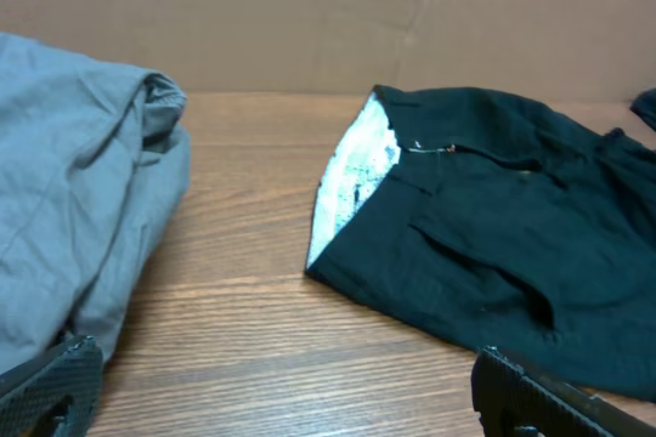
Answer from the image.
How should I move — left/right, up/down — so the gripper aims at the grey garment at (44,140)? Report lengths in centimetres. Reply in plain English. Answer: Correction is 13.2 cm left and 1.8 cm up.
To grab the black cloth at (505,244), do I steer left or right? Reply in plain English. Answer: Should be right.
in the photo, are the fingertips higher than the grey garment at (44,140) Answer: No.
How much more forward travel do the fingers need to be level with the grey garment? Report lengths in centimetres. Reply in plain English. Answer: Roughly 13.6 cm.
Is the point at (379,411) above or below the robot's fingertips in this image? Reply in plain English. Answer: The point at (379,411) appears below the robot's fingertips in the image.
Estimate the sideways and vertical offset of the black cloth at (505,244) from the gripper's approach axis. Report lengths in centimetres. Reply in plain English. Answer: It's 18.6 cm right and 9.7 cm down in the gripper's frame.
